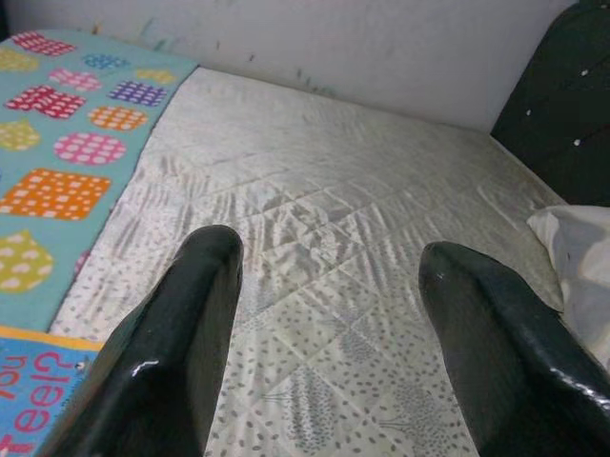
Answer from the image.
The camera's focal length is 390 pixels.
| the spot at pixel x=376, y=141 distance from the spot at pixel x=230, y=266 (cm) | 114.8 |
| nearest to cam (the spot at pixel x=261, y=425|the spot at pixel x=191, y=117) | spot at pixel x=261, y=425 |
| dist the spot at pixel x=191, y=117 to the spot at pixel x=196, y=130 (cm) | 6.9 |
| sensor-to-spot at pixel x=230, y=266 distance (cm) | 8.8 |
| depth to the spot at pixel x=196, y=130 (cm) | 92.4 |
